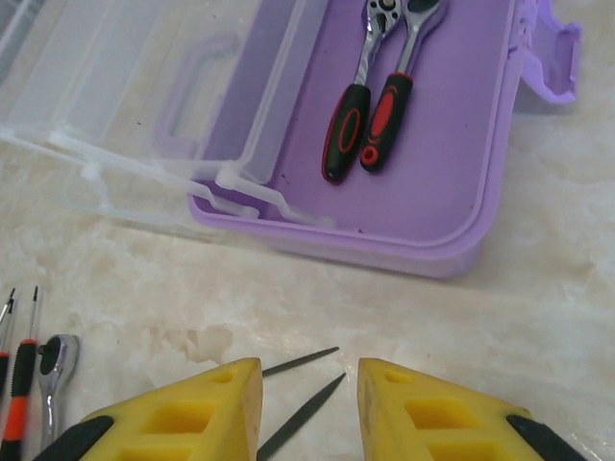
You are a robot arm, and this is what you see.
Toward which side of the frame must the pale purple handle at <187, 86> be moved to get to the purple latch at <562, 58>? Say left or right.
=> Right.
Does pushing the gripper 0.28 metres ahead make its fingertips undershoot the purple latch at <562, 58>? (Y/N)
=> N.
quick depth q: does the purple latch at <562, 58> need to go farther from the cam or closer to the cam to get to the pale purple handle at <187, 86>?
=> Farther.
